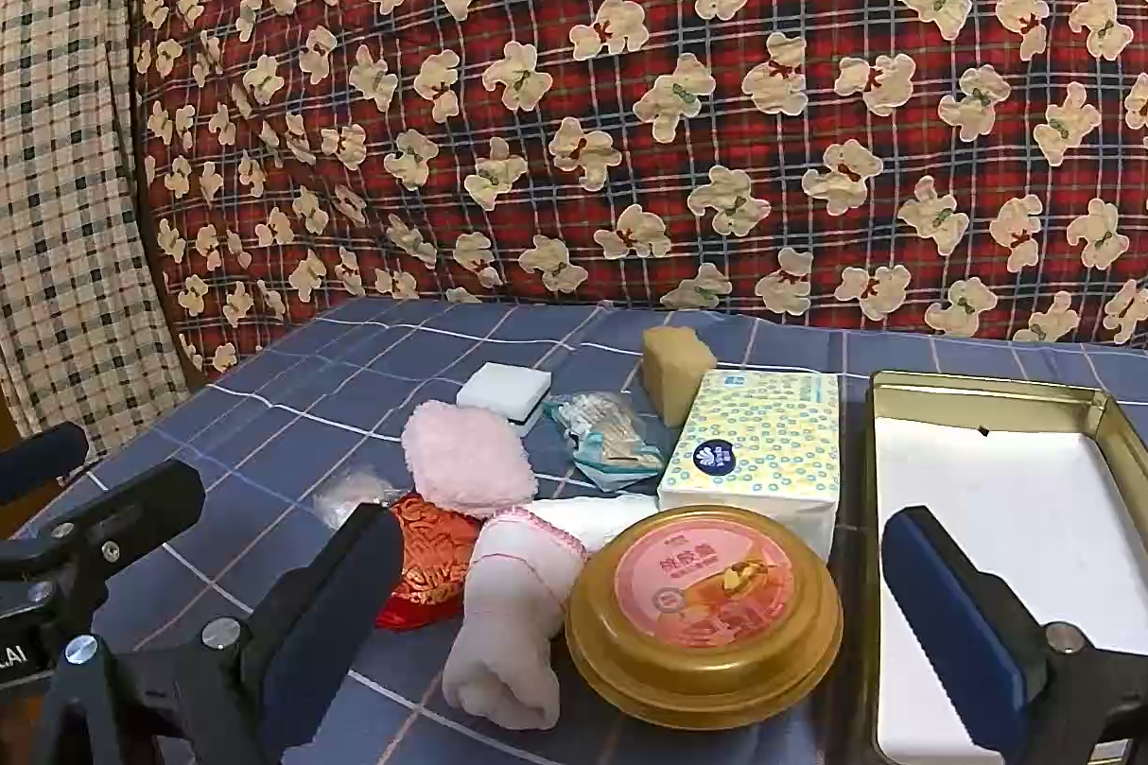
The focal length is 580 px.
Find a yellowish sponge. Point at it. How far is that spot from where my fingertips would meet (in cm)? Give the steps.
Where the fingertips would meet: pixel (645, 502), depth ~ 12.9 cm
Yellowish sponge: pixel (678, 358), depth ~ 41.1 cm
Ahead = object depth - fingertip depth = 41.1 - 12.9 = 28.2 cm
Right of the fingertips ~ 2.5 cm
Down from the fingertips ~ -2.5 cm
Straight-line distance = sqrt(ahead**2 + right**2 + down**2) = sqrt(28.2**2 + 2.5**2 + (-2.5)**2) = 28.4 cm
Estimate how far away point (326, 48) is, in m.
0.56
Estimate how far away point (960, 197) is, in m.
0.48
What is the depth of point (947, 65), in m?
0.42
